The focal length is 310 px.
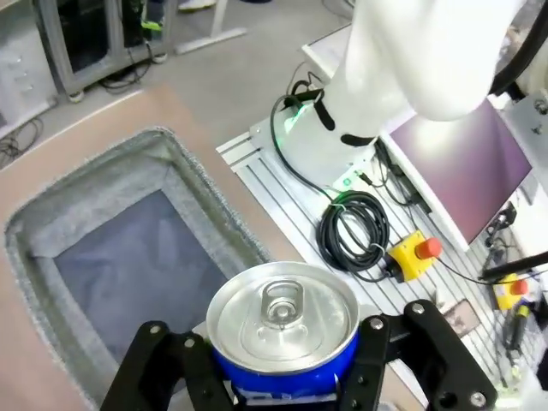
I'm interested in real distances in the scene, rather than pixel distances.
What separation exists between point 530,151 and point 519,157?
178 millimetres

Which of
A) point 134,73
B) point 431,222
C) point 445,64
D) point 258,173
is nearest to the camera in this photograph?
point 445,64

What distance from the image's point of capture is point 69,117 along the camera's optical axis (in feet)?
3.963

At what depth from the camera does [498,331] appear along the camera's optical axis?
619mm

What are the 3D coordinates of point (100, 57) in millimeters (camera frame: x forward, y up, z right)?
(1242, 757, -868)

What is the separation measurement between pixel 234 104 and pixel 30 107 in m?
1.066

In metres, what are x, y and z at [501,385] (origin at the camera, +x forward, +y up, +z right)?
(0.529, -0.434, 0.559)

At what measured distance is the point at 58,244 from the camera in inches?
11.67

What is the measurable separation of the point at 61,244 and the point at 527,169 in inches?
40.39

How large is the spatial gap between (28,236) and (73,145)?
0.464ft

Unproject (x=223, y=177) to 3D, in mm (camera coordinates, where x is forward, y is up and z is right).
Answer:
(398, 42, -68)

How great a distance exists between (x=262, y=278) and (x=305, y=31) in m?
2.281

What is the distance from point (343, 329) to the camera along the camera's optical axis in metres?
0.096

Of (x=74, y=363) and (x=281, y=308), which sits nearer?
(x=281, y=308)

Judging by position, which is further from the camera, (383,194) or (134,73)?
(134,73)

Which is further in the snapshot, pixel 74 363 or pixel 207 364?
pixel 74 363

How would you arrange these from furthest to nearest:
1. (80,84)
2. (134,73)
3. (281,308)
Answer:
(134,73) → (80,84) → (281,308)

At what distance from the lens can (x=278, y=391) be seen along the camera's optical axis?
83mm

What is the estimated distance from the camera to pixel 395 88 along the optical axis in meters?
0.363

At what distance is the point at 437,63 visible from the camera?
268 millimetres

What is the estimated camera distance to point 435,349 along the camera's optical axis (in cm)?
8.4

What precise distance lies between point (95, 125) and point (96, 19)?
3.724ft

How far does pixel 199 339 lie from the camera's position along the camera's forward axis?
0.102 m
